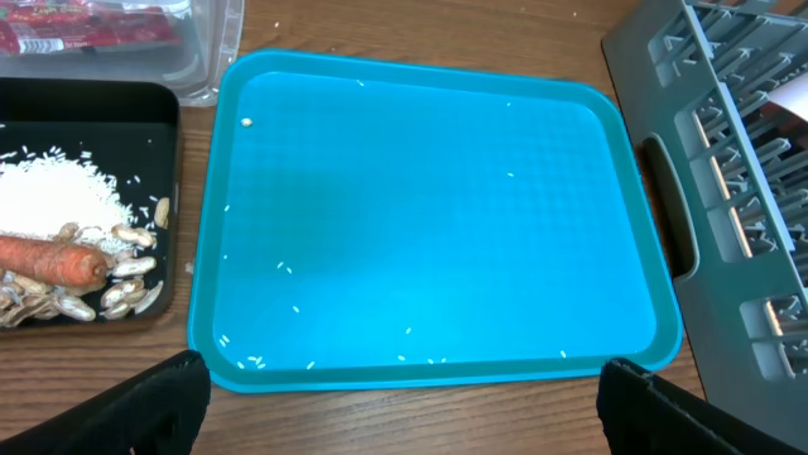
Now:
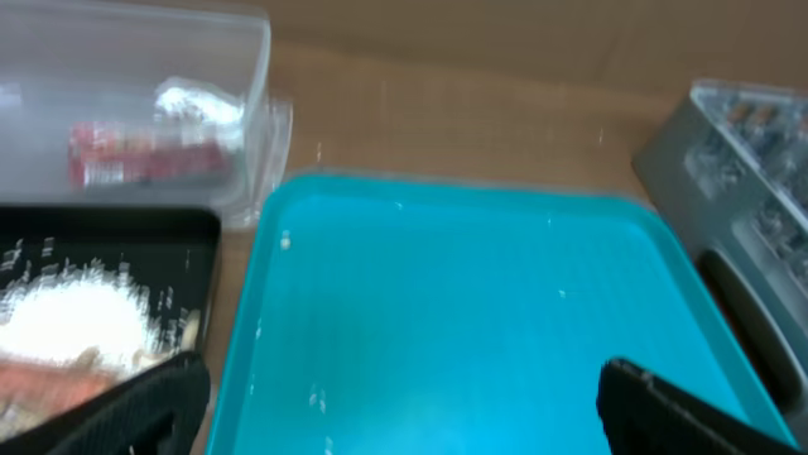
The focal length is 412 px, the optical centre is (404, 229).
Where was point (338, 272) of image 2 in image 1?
[300, 151]
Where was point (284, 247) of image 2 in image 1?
[246, 125]
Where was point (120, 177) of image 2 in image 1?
[60, 46]
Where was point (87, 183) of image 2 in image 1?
[24, 52]
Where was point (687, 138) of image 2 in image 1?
[659, 18]
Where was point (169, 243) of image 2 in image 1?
[127, 120]
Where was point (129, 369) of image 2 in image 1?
[110, 242]
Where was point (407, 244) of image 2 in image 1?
[367, 124]
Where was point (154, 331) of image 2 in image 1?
[127, 208]
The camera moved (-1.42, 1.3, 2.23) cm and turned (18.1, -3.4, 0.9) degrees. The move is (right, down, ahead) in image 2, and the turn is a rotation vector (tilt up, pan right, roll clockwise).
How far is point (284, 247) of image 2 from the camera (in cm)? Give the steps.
In image 1: (246, 125)
Lens distortion: small
With the camera's turn undone = (246, 125) rotated by (-18.1, 3.4, -0.9) degrees = (277, 260)
Parallax in y = 260 - 247 = 13 px
Pixels from centre = 260 - 229 = 31 px
Depth = (focal length × move down - pixels from centre × move ahead) / parallax = (412 × 1.3 - 31 × 2.23) / 13 = (535.6 - 69.13) / 13 = 466.47 / 13 = 35.9 cm
